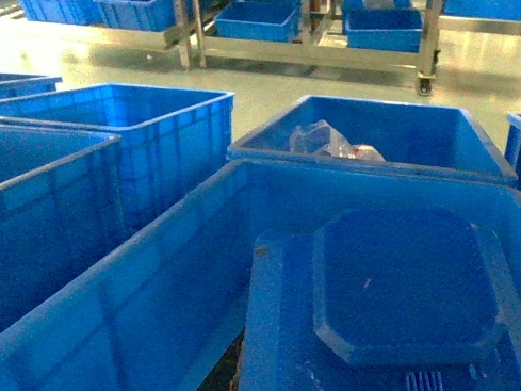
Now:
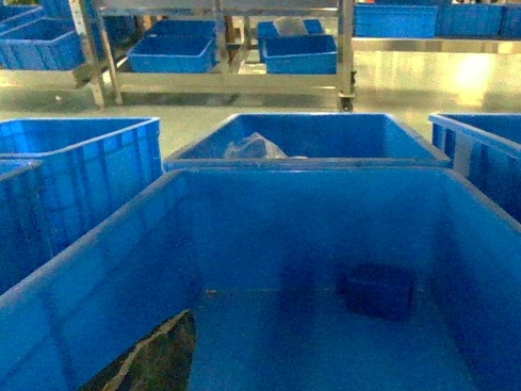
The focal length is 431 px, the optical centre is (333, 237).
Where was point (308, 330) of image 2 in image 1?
hidden
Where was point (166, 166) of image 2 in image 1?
[230, 154]
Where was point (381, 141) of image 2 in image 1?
[451, 140]
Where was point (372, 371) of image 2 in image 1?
hidden
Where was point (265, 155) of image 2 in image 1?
[329, 144]
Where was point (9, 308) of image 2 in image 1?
[68, 302]
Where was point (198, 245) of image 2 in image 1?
[252, 233]
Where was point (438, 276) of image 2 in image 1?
hidden
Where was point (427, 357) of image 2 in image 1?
hidden
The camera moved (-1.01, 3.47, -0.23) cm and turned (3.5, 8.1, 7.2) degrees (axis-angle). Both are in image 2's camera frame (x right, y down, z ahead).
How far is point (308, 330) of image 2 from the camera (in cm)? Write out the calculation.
Match in image 1: hidden, so can't triangulate
Depth ≈ 45.9 cm
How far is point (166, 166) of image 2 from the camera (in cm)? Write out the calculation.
Match in image 1: (230, 154)
Lens distortion: small
Without the rotation = (230, 154) rotated by (-3.5, -8.1, -7.2) degrees = (156, 196)
Disparity in y = 196 − 166 = 30 px
Pixels from centre = 196 − 237 = -41 px
Depth = (focal length × move down − pixels from centre × move ahead) ÷ disparity = (431 × 3.47 − (-41) × (-0.23)) ÷ 30 = (1495.57 − 9.43) ÷ 30 = 1486.14 ÷ 30 = 49.5 cm
